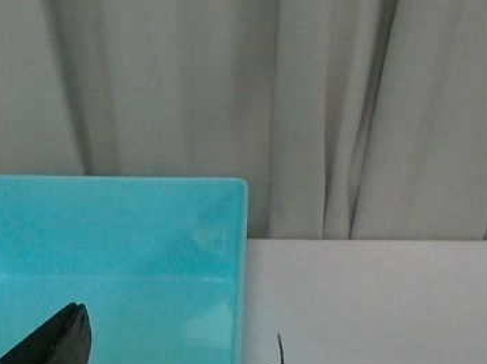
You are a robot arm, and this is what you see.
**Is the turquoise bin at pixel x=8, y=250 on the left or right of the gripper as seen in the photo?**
left

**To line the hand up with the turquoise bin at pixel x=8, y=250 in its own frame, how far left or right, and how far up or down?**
left: 0.225 m, down: 0.217 m

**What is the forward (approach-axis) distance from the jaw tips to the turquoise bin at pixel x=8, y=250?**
approximately 0.317 m

